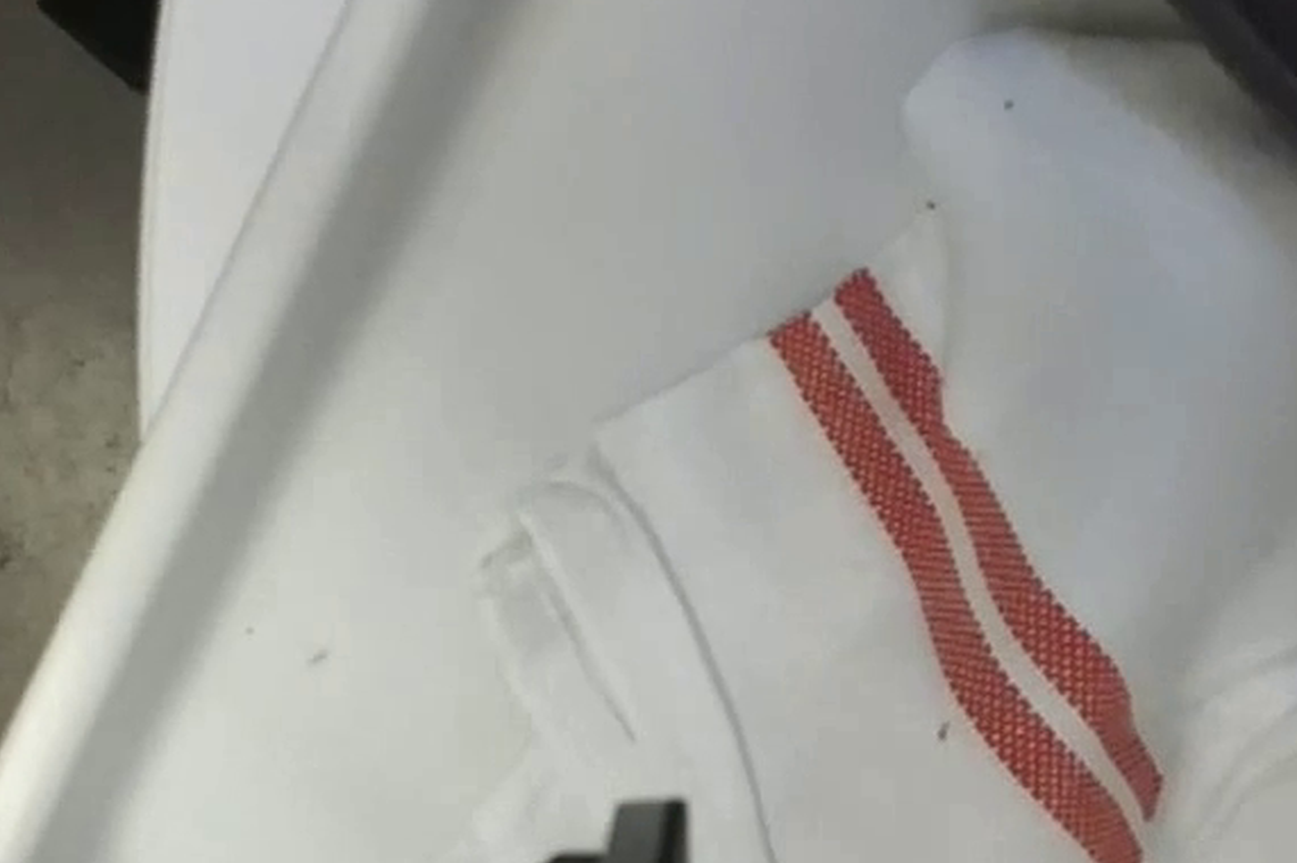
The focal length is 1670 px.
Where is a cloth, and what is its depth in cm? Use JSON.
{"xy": [939, 593], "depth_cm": 31.9}
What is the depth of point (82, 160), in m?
0.996
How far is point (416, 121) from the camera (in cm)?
28.9
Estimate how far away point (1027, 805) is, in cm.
33.1
